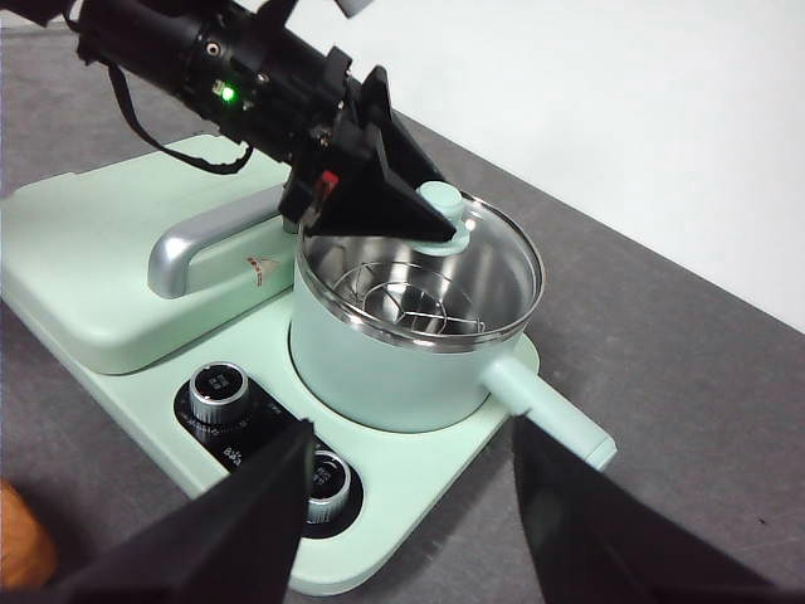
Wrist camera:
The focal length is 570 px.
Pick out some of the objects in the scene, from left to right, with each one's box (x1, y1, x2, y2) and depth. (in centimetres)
1. orange brown object: [0, 481, 57, 589]; 28.0 cm
2. mint green electric cooker: [0, 154, 615, 595]; 36.7 cm
3. mint green pot: [289, 195, 616, 468]; 31.1 cm

